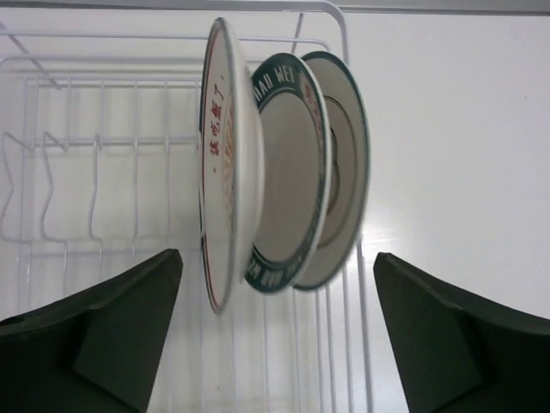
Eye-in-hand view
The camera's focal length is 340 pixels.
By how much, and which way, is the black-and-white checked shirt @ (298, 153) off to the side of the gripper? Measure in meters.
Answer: Not in this picture.
Would the dish rack @ (104, 39) remain out ahead of the end effector after it moves 0.4 m forward? Answer yes or no.
Answer: No.
